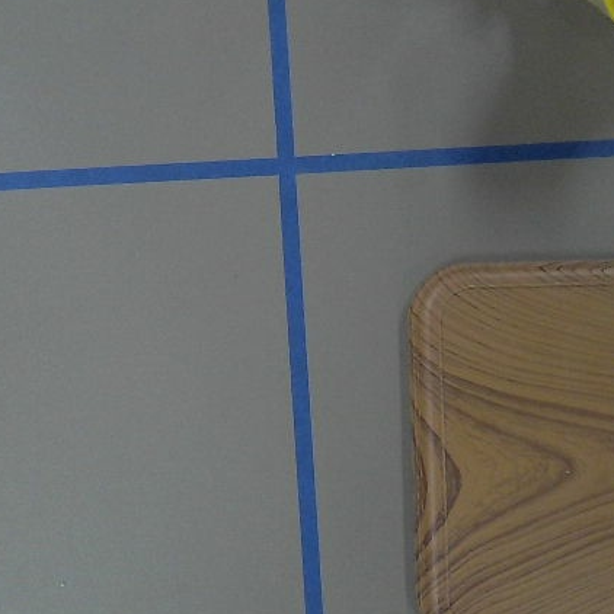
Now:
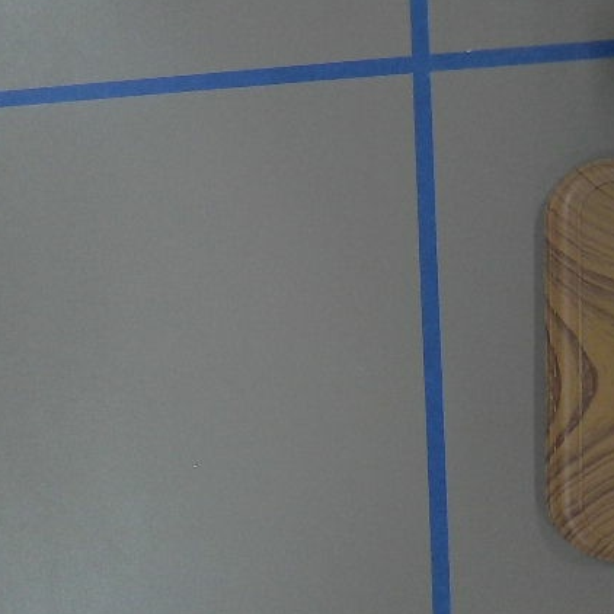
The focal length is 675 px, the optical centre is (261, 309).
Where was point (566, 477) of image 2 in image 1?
[434, 575]
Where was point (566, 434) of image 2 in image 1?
[433, 533]
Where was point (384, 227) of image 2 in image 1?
[254, 330]
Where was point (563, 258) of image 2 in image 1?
[426, 362]
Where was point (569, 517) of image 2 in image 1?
[438, 613]
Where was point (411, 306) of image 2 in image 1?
[282, 409]
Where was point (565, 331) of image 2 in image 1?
[429, 433]
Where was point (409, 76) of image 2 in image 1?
[275, 178]
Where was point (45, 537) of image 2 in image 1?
out of view
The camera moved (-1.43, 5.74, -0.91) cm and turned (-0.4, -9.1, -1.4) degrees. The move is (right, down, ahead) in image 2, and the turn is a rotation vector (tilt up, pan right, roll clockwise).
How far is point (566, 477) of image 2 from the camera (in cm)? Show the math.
In image 1: (434, 575)
Lens distortion: small
Corrected for the turn = (434, 575) rotated by (0.4, 9.1, 1.4) degrees = (546, 590)
Shift in y = 590 - 477 = 113 px
Pixels from centre = 590 - 309 = 281 px
Depth = (focal length · move down - pixels from centre · move ahead) / shift = (675 · 5.74 - 281 · (-0.91)) / 113 = (3874.5 - (-255.71)) / 113 = 4130.21 / 113 = 36.6 cm
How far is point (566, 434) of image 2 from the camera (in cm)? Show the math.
In image 1: (433, 533)
Lens distortion: small
Corrected for the turn = (433, 533) rotated by (0.4, 9.1, 1.4) degrees = (547, 546)
Shift in y = 546 - 434 = 112 px
Pixels from centre = 546 - 309 = 237 px
Depth = (focal length · move down - pixels from centre · move ahead) / shift = (675 · 5.74 - 237 · (-0.91)) / 112 = (3874.5 - (-215.67)) / 112 = 4090.17 / 112 = 36.5 cm
